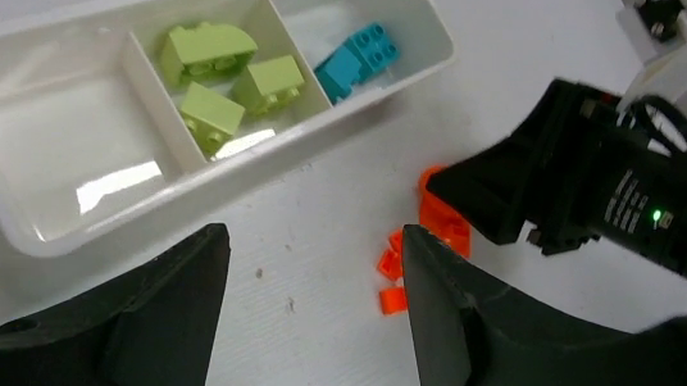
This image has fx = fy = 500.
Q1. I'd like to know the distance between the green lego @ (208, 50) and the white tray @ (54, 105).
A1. 8.5 cm

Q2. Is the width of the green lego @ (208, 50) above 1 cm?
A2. yes

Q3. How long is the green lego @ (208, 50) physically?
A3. 5.4 cm

